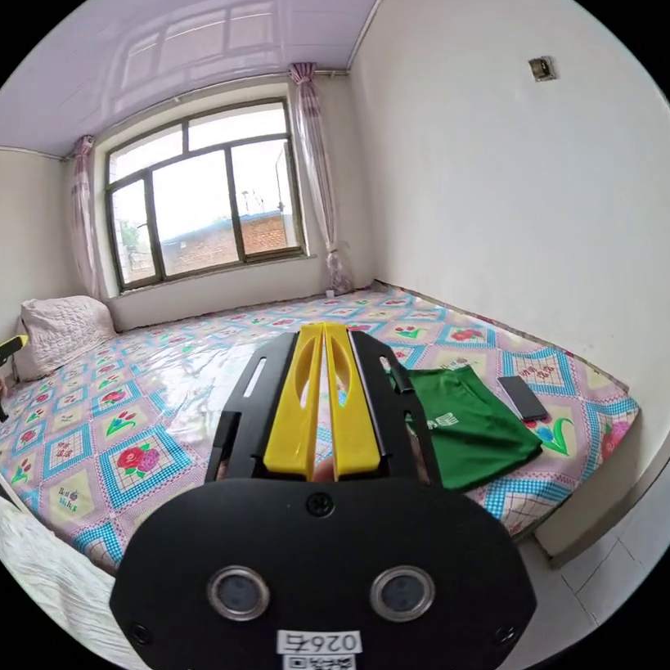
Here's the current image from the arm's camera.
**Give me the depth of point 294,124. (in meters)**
1.98 m

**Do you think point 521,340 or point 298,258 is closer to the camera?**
Point 521,340

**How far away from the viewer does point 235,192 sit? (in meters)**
2.25 m

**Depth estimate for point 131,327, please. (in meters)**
2.18 m

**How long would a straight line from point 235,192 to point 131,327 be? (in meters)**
2.09 m

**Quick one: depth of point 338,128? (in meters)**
2.01 m

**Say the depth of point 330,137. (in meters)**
2.03 m

